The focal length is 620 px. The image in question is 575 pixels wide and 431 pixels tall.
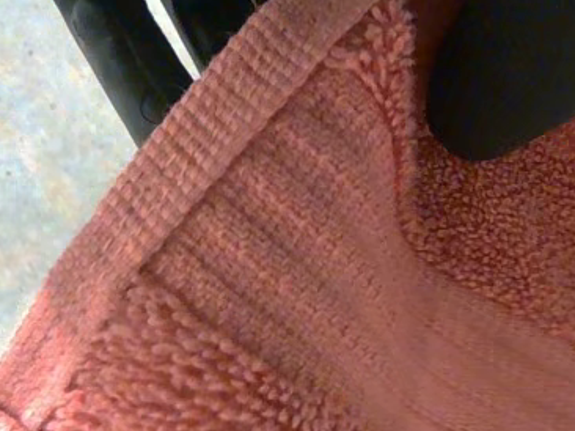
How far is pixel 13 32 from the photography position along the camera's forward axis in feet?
2.186

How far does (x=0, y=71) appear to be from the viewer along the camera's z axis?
666mm

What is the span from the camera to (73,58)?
0.676 m

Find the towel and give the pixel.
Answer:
(468,381)

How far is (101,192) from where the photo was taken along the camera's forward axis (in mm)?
686

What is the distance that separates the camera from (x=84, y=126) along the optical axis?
0.679 m

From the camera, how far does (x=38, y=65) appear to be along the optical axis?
2.201 feet

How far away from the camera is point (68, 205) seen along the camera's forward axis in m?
0.679
